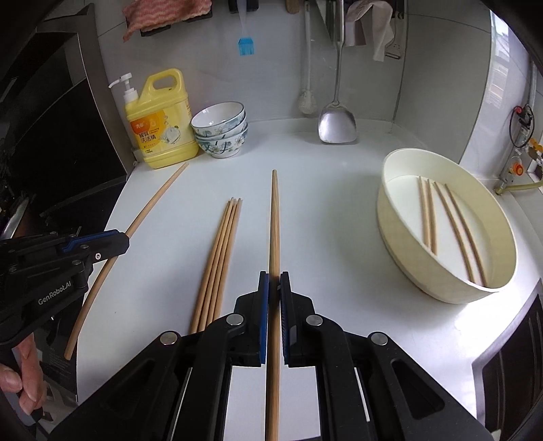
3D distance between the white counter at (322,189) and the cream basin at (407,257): 192 millimeters
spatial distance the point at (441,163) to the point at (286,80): 386 millimeters
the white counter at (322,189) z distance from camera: 354 millimeters
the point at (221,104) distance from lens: 405 millimeters
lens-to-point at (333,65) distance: 362 millimeters
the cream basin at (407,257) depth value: 211 millimeters
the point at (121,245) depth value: 141 millimeters
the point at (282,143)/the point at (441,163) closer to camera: the point at (441,163)
